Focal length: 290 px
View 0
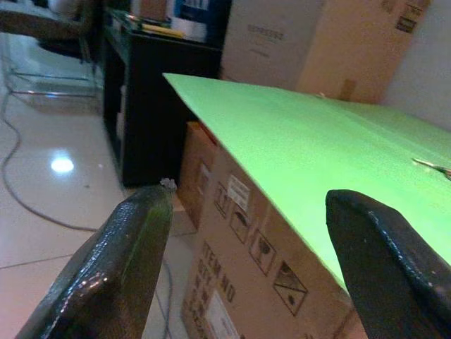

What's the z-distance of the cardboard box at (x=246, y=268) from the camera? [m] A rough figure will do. 0.44
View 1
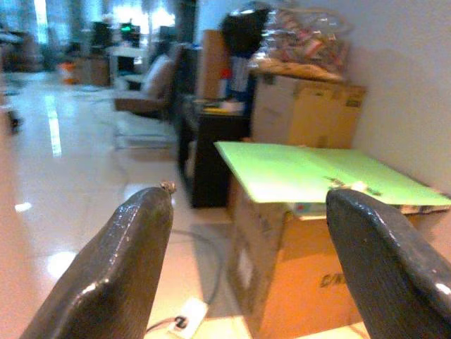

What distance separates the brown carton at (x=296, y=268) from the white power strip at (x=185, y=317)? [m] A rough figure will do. 0.42
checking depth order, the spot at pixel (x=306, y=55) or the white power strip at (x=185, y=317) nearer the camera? white power strip at (x=185, y=317)
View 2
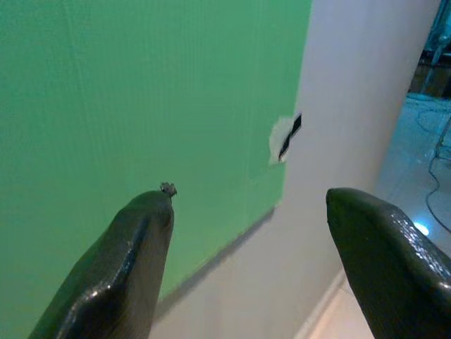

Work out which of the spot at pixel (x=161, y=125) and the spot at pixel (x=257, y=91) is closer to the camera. spot at pixel (x=161, y=125)
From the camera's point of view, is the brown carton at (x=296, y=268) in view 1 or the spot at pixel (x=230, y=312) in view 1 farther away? spot at pixel (x=230, y=312) in view 1
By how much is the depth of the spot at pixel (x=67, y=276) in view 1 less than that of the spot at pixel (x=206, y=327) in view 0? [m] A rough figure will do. 0.54
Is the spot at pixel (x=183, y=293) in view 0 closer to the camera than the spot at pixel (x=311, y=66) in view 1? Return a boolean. True
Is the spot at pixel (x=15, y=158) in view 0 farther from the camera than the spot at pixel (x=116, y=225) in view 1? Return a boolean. True
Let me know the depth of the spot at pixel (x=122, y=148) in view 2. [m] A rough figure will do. 0.13
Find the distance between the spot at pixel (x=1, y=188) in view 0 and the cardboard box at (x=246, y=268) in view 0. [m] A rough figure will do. 0.89
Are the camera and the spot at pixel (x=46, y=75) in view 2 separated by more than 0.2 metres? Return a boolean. False
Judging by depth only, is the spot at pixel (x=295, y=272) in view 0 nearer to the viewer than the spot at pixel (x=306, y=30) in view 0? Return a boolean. True
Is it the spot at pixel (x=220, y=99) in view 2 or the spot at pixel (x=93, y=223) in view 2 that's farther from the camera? spot at pixel (x=220, y=99) in view 2
